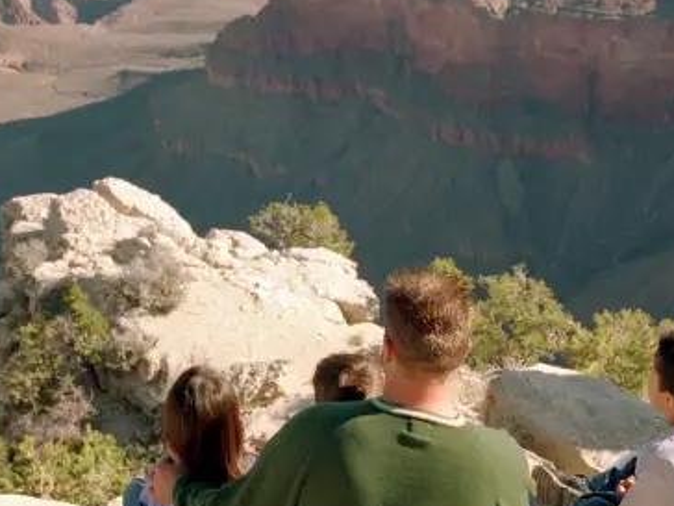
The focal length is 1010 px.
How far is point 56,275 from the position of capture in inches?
543

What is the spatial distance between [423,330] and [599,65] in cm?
3650

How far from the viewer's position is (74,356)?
1241cm

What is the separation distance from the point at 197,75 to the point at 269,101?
868 cm

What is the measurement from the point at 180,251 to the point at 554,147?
2711cm

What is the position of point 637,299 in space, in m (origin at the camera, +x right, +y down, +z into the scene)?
(9.93, 1.54, 33.73)

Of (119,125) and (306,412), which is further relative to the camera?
(119,125)

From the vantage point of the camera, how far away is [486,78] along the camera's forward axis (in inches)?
1609

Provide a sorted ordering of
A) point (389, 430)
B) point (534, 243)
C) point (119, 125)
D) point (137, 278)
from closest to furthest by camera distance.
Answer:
point (389, 430)
point (137, 278)
point (534, 243)
point (119, 125)

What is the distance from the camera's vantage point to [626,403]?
26.0ft

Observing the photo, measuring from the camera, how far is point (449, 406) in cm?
405

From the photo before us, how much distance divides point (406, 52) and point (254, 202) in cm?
941

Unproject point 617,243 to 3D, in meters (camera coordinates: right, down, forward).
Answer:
(10.18, -0.32, 37.17)

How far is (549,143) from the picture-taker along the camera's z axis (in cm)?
3976

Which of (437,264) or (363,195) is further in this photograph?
(363,195)

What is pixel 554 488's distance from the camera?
242 inches

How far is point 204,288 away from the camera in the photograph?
13.9 metres

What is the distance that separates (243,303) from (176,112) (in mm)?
39983

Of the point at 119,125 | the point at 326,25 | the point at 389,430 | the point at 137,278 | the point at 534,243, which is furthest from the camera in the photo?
the point at 119,125

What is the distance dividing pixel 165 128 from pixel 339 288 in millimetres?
38045

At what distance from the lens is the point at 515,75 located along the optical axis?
40.2 meters

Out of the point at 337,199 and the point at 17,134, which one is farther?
the point at 17,134

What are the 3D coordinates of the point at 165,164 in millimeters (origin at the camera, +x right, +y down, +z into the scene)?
(-8520, -4406, 50364)
